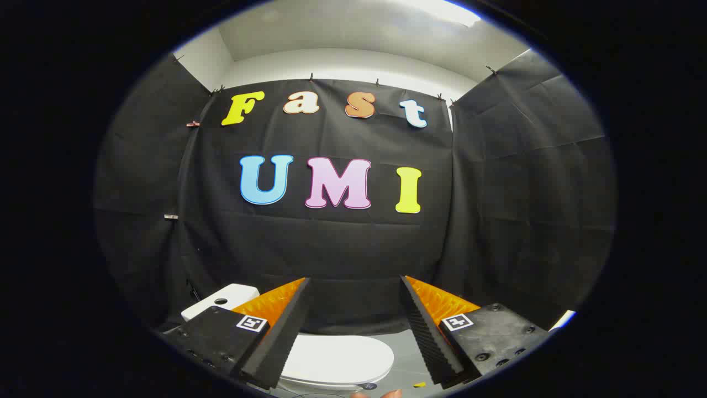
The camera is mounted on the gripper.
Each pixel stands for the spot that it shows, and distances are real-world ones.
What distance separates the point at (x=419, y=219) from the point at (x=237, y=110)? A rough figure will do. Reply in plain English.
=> Best guess: 163 centimetres.
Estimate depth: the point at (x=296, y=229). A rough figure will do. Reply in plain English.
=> The point at (x=296, y=229) sits about 96 centimetres away.
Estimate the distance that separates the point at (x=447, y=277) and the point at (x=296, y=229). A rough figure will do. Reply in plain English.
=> About 105 centimetres apart.
